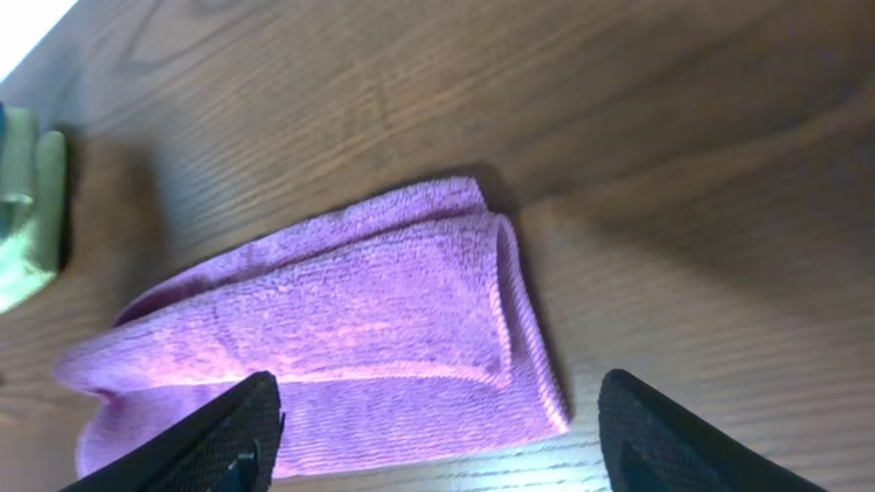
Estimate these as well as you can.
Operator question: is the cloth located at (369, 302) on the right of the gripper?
no

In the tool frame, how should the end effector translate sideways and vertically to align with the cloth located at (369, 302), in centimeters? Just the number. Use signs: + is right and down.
-2.8, 3.3

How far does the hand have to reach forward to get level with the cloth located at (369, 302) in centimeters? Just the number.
9.4

